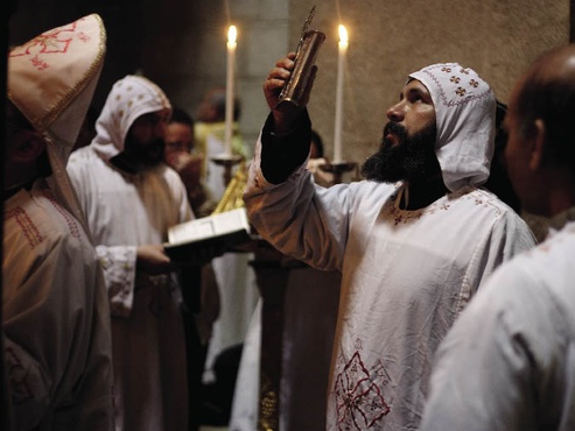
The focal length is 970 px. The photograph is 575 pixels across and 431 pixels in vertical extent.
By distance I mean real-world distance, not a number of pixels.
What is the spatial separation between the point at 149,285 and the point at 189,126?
8.95ft

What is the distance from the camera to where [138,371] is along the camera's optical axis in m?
4.77

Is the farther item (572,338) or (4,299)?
(4,299)

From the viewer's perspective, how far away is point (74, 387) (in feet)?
8.99

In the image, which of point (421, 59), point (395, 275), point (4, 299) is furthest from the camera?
point (421, 59)

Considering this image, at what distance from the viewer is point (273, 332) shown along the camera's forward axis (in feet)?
14.8

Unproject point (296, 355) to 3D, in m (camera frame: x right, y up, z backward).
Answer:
(0.05, -0.72, -4.96)

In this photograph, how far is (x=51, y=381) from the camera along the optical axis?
257 cm

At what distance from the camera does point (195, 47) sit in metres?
9.72

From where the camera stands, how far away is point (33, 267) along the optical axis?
2625 mm

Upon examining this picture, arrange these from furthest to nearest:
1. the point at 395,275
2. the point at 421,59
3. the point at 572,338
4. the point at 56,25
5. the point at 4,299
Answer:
the point at 56,25 > the point at 421,59 > the point at 395,275 > the point at 4,299 > the point at 572,338

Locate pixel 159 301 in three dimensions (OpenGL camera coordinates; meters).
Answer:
(-0.64, -0.43, -4.86)

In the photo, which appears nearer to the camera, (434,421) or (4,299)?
(434,421)

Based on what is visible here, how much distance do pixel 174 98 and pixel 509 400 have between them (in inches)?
329

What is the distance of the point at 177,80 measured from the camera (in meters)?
9.84

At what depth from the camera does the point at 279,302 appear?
15.0 feet

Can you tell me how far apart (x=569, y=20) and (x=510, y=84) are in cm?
38

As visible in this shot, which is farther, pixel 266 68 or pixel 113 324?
pixel 266 68

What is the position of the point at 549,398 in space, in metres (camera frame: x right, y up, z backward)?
(0.49, -0.34, -1.82)

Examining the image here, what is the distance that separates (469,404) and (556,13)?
3.03m

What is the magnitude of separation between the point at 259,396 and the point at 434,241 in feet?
5.51

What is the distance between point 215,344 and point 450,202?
4.68 metres

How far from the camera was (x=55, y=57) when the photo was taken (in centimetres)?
289
